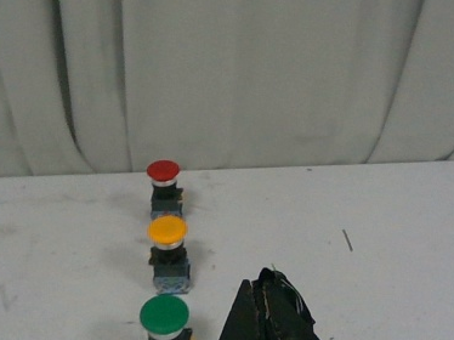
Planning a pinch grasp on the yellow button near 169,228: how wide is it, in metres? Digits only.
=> 0.036
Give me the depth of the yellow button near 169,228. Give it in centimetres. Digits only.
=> 45.4
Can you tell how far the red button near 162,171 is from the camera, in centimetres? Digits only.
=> 54.8
